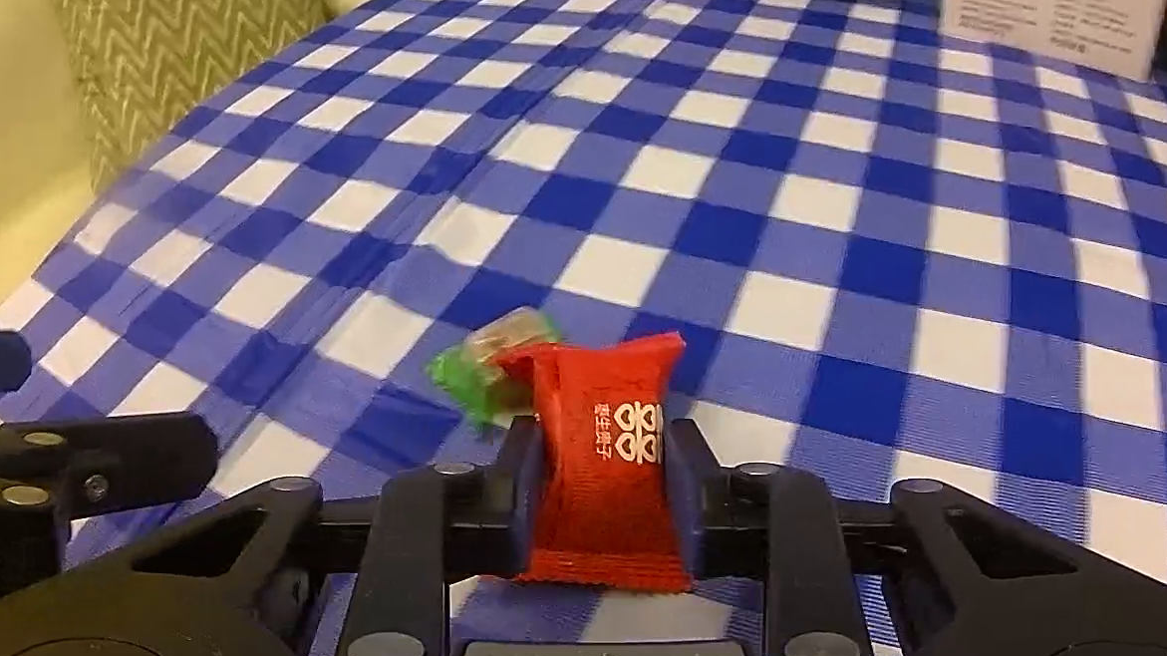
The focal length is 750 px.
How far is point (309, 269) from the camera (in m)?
0.245
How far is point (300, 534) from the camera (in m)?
0.078
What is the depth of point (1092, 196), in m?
0.252
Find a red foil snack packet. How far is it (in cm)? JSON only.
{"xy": [611, 467], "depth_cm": 13.6}
